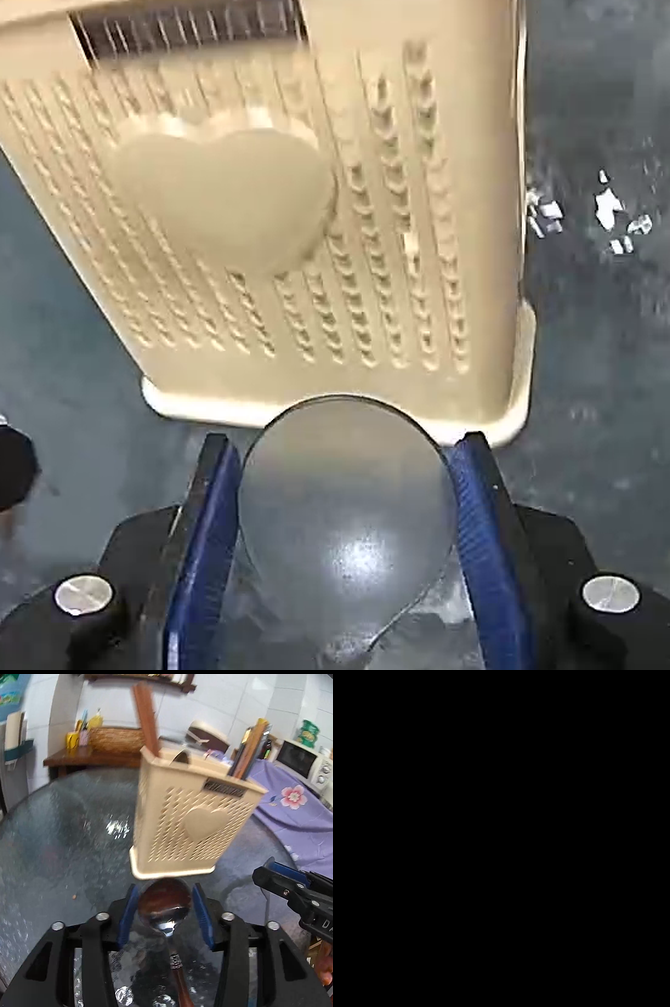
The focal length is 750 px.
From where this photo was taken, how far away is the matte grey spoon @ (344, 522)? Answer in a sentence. The depth of the matte grey spoon @ (344, 522) is 12.6 cm.
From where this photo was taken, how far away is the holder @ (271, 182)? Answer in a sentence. The depth of the holder @ (271, 182) is 16.7 cm.
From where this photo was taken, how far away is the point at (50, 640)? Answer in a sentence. The depth of the point at (50, 640) is 7.1 cm.
